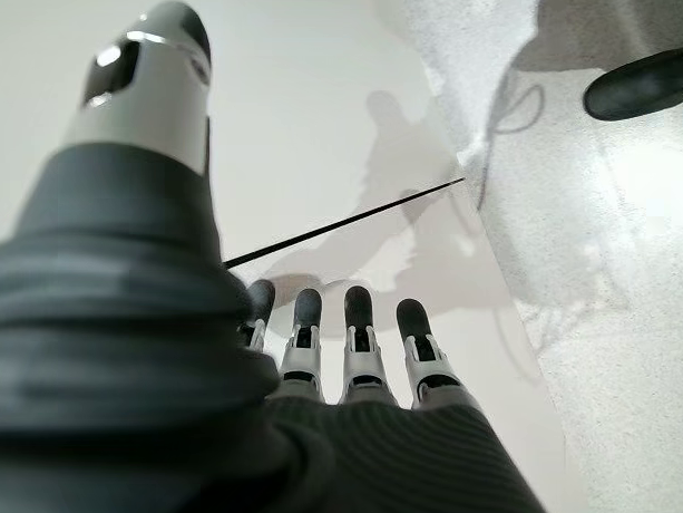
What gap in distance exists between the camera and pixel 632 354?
22.48 inches

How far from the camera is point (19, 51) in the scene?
103mm

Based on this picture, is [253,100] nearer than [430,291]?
Yes

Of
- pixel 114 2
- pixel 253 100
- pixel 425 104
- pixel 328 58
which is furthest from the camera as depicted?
pixel 425 104

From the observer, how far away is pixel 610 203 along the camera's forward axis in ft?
1.764

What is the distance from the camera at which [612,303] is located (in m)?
0.566

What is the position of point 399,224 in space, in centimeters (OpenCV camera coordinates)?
(4.7, -2.6, 28.6)

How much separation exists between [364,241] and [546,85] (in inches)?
18.91

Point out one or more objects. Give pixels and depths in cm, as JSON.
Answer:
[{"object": "dark shoe", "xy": [644, 83], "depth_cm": 46.6}]

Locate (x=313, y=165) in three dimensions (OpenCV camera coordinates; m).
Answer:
(-0.018, -0.057, 0.212)

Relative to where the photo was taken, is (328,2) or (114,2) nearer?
(114,2)

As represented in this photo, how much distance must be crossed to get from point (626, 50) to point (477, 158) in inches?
8.78

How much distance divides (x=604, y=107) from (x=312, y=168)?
0.505 meters

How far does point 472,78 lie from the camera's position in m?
0.565

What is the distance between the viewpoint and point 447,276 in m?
0.335

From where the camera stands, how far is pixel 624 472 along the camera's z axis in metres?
0.621

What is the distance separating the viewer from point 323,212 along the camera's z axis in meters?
0.209

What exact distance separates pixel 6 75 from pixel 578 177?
0.641 metres
